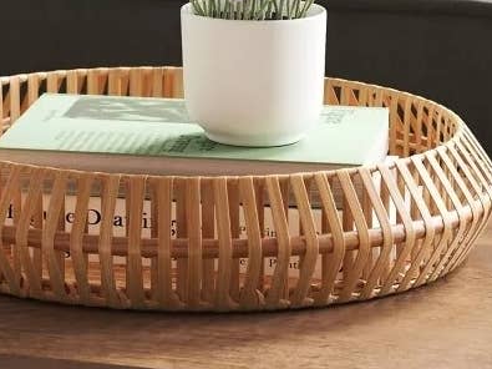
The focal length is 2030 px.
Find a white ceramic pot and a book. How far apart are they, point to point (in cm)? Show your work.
White ceramic pot: at (254, 76), depth ≈ 139.1 cm
Book: at (176, 138), depth ≈ 141.8 cm
Offset across the image ≈ 6.9 cm
Depth offset = 141.8 - 139.1 = 2.7 cm
Distance = √(offset across the image² + depth offset²) = √(6.9² + 2.7²) = 7.4 cm
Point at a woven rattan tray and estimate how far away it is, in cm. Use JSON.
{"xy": [175, 212], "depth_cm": 137.6}
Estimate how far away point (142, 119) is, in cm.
147.3
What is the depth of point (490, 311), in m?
1.313
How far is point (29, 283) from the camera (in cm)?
131.7
